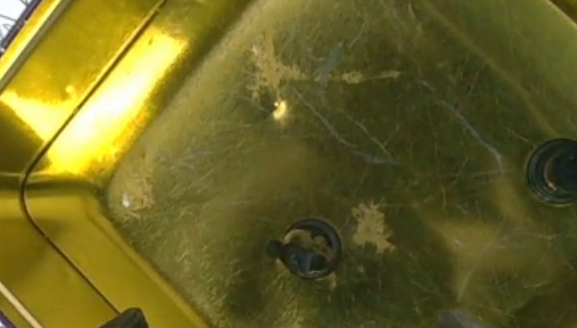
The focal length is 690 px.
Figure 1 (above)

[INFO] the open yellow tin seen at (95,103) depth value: 21.6 centimeters
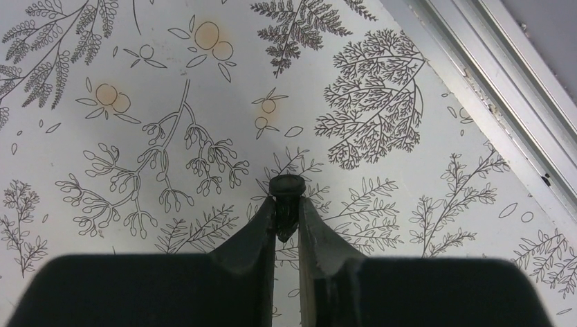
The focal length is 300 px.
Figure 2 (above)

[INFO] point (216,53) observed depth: 14.3 centimeters
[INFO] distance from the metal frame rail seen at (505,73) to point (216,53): 15.1 centimeters
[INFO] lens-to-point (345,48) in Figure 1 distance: 20.1 centimeters
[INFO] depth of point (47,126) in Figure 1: 20.8 centimeters
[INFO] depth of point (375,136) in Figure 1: 19.8 centimeters
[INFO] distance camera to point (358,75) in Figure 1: 20.0 centimeters
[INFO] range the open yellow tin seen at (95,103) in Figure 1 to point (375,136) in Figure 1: 8.7 centimeters
